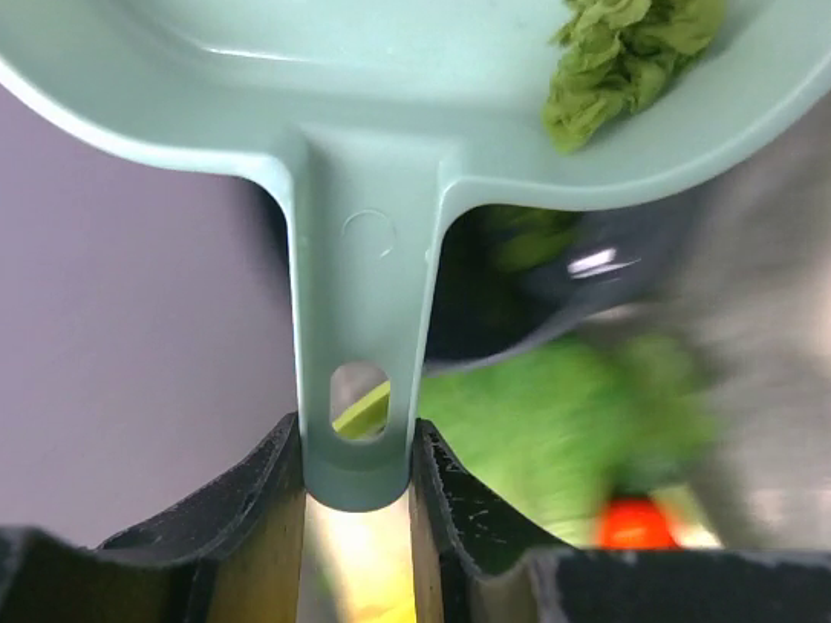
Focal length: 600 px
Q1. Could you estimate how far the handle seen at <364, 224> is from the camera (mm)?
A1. Roughly 108 millimetres

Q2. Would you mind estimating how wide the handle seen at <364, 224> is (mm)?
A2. Roughly 25 millimetres

